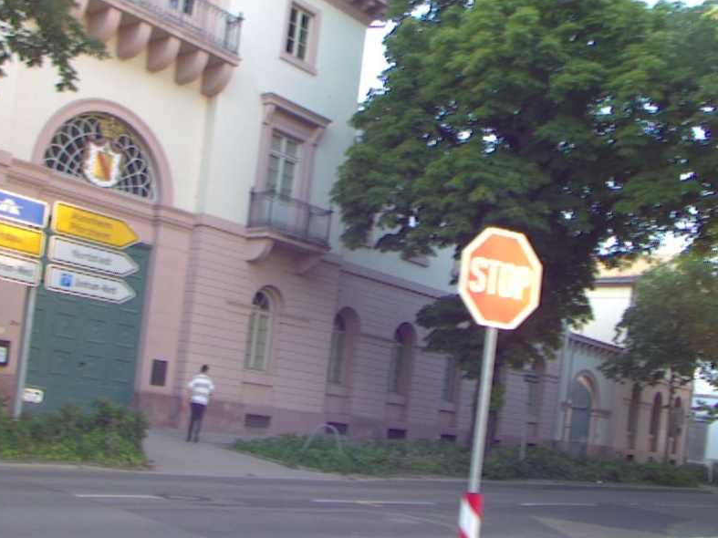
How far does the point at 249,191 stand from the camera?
82.1ft

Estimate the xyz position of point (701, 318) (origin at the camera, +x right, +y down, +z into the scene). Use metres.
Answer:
(12.25, 1.79, 33.06)

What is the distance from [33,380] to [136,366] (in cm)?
294

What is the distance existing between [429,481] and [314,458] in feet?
9.51

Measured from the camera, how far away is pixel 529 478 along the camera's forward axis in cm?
2486

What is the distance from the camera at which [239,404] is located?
24.5 m

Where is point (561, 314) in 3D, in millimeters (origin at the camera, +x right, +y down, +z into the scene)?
(5310, 1184, 24001)

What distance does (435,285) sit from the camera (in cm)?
3240

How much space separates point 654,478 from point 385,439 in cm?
1215

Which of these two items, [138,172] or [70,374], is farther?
[138,172]

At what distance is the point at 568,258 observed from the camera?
22.7 meters

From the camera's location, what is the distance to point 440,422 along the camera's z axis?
3308 centimetres

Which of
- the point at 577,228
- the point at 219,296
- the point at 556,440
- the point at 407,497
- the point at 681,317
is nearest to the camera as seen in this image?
the point at 407,497

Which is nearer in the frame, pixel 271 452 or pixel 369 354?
pixel 271 452

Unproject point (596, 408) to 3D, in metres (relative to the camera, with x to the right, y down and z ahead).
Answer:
(11.23, 6.37, 42.79)

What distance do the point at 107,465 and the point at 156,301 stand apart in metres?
8.90

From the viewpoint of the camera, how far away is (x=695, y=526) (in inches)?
710

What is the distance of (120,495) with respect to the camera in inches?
414

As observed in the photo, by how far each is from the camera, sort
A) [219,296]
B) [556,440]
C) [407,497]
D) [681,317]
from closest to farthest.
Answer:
1. [407,497]
2. [219,296]
3. [681,317]
4. [556,440]

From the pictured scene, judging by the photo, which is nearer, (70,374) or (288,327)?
(70,374)

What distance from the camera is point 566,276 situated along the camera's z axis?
2410 cm

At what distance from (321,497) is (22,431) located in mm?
4865

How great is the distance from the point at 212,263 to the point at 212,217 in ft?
3.83
